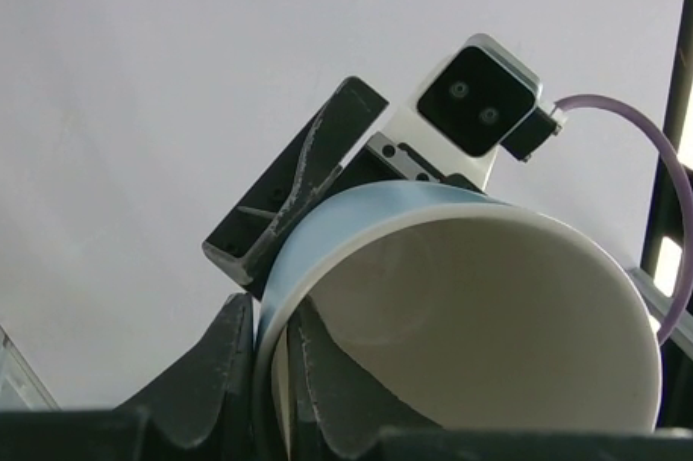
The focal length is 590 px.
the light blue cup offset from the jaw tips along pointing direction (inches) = 0.6
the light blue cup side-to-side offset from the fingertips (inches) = 2.7 to the right
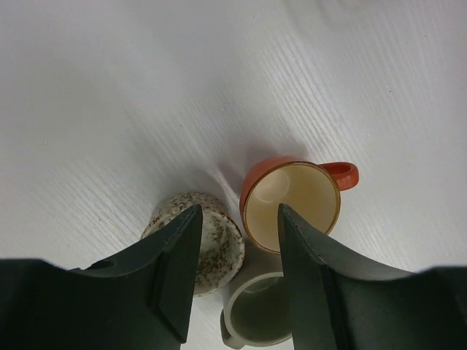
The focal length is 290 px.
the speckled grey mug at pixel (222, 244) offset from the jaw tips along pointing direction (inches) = 1.0
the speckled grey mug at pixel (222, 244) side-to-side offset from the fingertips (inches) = 0.5 to the left
